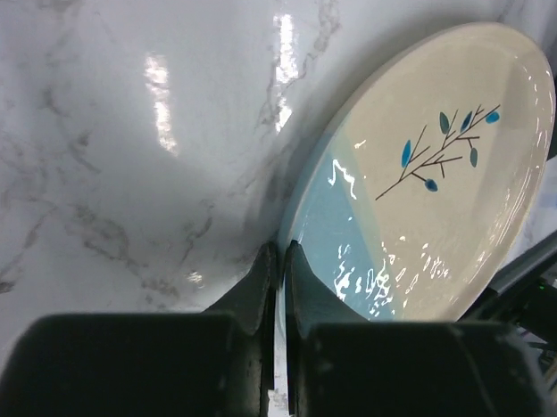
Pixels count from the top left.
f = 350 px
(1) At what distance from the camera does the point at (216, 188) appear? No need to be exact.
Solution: The point at (216, 188) sits about 0.13 m away.
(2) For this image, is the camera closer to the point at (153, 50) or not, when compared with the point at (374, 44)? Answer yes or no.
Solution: Yes.
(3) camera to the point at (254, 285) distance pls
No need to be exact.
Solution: The depth is 0.10 m.
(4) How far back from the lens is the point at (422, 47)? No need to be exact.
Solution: I'd say 0.15 m.
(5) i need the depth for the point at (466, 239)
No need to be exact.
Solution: Looks like 0.25 m.
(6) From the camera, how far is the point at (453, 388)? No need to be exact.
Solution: Looks like 0.03 m.
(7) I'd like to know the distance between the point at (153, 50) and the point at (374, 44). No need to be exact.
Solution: I get 0.09 m.
